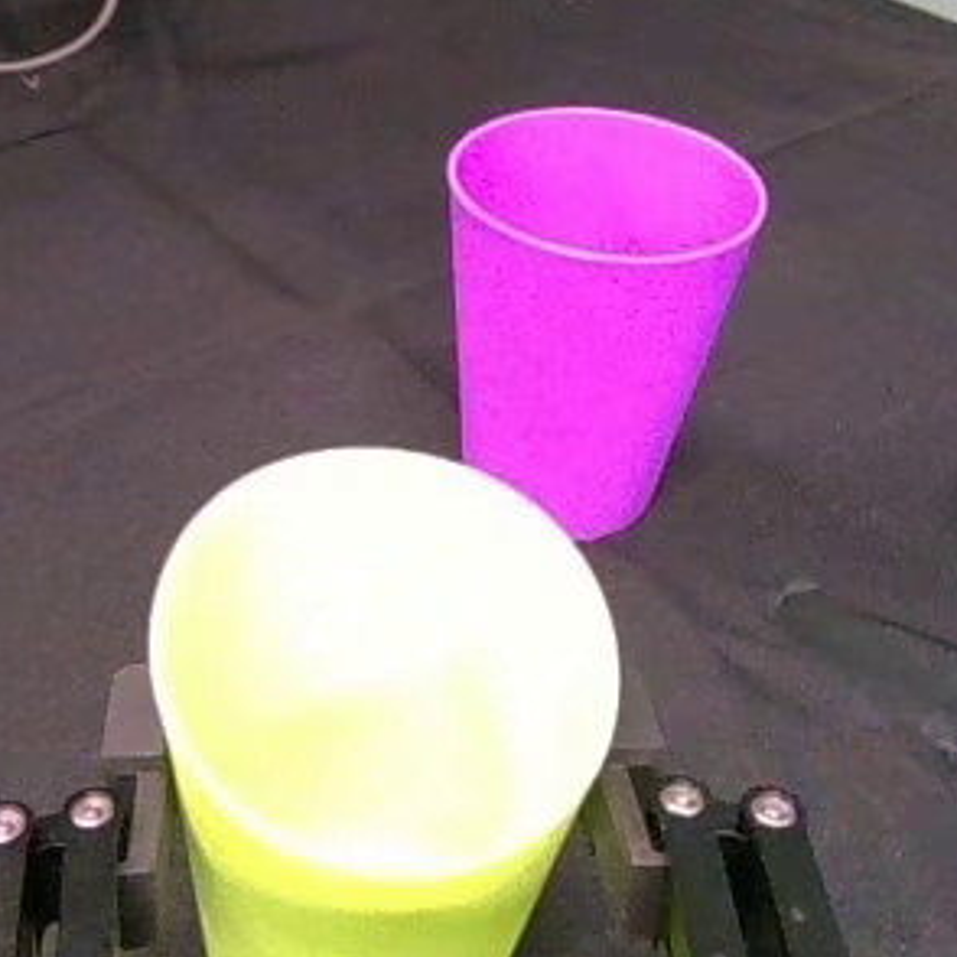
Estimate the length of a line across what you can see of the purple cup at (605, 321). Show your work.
Physical span ≈ 5.4 cm
Opposite edges: (453, 261), (704, 361)
Span in pixels = √((704 - 453)² + (361 - 261)²) = 270 px
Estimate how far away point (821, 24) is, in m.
0.535
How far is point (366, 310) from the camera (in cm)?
36.3
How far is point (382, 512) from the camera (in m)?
0.174
